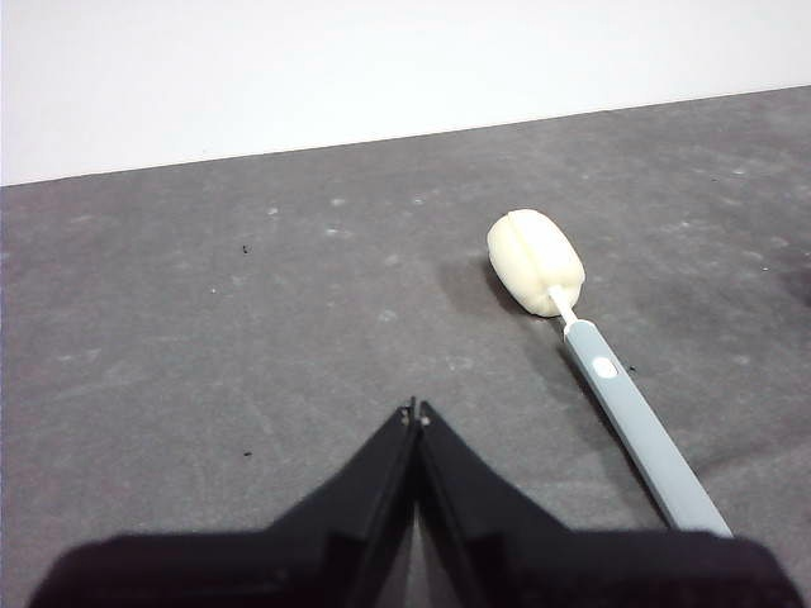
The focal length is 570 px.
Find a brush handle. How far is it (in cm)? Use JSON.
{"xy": [672, 480], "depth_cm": 24.8}
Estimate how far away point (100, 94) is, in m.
0.65
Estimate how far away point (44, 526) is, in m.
0.26
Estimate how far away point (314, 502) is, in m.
0.09
